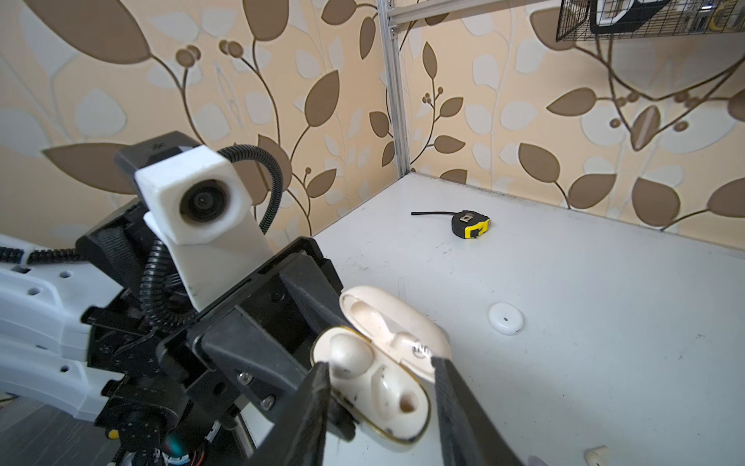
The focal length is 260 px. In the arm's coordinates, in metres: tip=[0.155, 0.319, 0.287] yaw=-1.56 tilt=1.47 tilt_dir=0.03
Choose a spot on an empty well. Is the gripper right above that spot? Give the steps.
Empty well: pixel (407, 404)
Going straight down, the gripper lands at: (383, 388)
Error right in the picture ≈ 0.008 m
Error up in the picture ≈ -0.003 m
Picture right, in the arm's axes = (cos(yaw), sin(yaw)) = (cos(-1.56), sin(-1.56)) = (0.011, -1.000)
Picture up, in the arm's axes = (-sin(yaw), cos(yaw)) = (1.000, 0.011)
Move = error right · picture right + error up · picture up = 0.008 · (0.011, -1.000) + (-0.003) · (1.000, 0.011) = (-0.003, -0.008) m
Goal = tip + move = (0.155, 0.319) + (-0.003, -0.008) = (0.152, 0.311) m
Length of the move = √((-0.003)² + (-0.008)²) = 0.009 m
Lined up (within 0.02 m)? 0.009 < 0.02, so yes
